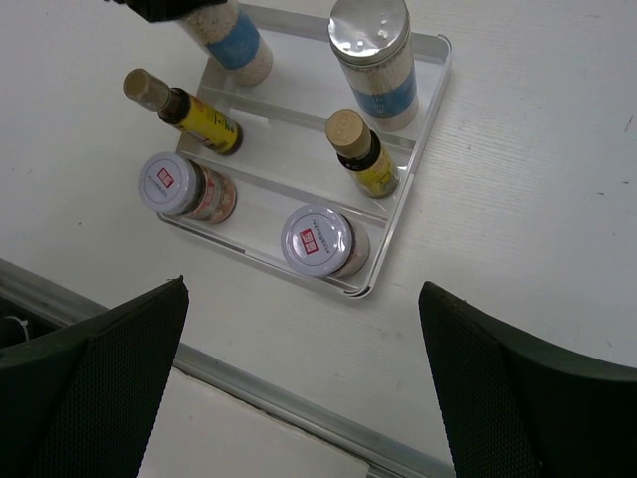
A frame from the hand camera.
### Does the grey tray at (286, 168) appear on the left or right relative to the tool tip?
left

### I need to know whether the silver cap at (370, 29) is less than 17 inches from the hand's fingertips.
yes

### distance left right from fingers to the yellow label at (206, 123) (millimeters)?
left 112 millimeters

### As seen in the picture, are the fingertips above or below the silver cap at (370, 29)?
below

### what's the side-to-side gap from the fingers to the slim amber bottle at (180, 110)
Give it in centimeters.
left 12.7 centimeters

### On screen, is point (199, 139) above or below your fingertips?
above

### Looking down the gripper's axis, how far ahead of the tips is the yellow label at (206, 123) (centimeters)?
26.9 centimeters

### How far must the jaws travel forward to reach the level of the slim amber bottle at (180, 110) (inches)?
9.8 inches

